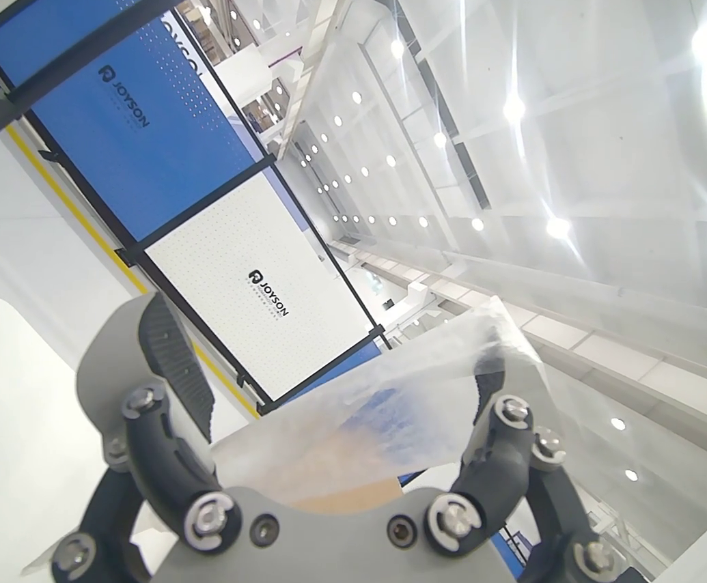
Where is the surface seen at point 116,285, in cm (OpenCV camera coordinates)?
(-133.0, -3.5, 172.9)

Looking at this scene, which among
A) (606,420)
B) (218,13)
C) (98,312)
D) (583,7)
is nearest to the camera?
(98,312)

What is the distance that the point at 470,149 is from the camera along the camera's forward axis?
9.061 metres

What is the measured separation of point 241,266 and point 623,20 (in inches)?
280.14

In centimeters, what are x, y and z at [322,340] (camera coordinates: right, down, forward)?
(-23.3, 37.6, 250.5)

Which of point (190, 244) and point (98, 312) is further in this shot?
point (190, 244)

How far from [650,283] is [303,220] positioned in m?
8.487

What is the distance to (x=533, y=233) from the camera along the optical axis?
29.932 ft

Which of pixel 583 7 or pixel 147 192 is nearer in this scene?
pixel 147 192

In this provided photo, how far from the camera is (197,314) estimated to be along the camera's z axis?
2.228 metres

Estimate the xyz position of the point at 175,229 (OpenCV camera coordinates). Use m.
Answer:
(-1.161, -0.406, 2.058)

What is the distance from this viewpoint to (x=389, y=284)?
538.30 inches

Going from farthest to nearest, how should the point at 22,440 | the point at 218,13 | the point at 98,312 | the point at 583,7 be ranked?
the point at 218,13
the point at 583,7
the point at 98,312
the point at 22,440

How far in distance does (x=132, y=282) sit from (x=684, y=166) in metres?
8.288

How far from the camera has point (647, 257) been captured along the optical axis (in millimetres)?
6985

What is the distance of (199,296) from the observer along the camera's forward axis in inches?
86.81

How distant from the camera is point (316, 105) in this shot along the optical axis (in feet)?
41.361

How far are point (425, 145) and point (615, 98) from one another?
16.704ft

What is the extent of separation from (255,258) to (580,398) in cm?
1012.8

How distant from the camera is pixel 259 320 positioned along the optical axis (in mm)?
2352

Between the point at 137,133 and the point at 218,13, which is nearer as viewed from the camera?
the point at 137,133

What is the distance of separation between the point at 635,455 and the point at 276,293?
10.795 metres

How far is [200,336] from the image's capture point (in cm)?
227.6
